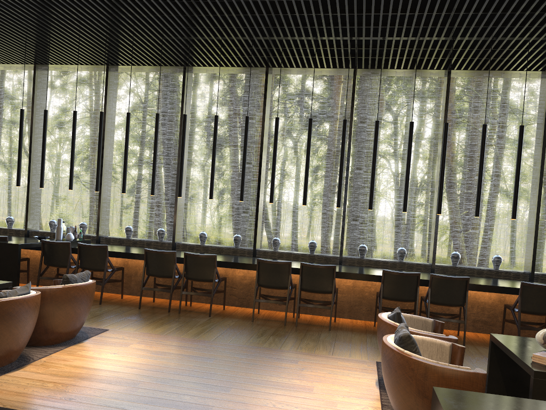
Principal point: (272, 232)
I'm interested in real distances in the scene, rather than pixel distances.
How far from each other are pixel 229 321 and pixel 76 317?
205 cm

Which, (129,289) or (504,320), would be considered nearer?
(504,320)

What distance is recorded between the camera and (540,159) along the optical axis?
24.2ft

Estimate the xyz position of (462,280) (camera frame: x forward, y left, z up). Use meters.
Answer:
(5.73, -2.30, -0.58)

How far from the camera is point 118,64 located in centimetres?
860

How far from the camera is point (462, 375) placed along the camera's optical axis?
9.11ft

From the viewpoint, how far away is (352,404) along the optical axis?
11.8 feet

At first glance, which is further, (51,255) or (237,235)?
(237,235)

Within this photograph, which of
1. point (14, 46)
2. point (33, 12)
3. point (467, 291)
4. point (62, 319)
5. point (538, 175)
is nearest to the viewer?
point (62, 319)

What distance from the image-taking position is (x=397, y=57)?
23.5 ft

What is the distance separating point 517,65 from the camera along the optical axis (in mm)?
7340

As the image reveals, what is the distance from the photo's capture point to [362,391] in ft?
12.8

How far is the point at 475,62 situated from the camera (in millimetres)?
7489

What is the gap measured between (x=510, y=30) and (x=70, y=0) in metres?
5.64

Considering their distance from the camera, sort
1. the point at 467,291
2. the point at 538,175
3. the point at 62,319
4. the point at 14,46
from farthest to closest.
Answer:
the point at 14,46
the point at 538,175
the point at 467,291
the point at 62,319

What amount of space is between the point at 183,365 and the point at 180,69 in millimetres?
6082

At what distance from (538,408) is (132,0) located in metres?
6.07

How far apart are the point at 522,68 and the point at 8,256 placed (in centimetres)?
812

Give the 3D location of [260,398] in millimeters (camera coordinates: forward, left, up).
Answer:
(3582, 95, -1255)

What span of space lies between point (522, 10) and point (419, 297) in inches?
149

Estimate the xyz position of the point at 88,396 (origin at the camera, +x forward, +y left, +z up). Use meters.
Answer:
(3.39, 1.32, -1.17)

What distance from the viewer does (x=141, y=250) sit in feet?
24.9

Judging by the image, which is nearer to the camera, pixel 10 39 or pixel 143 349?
pixel 143 349
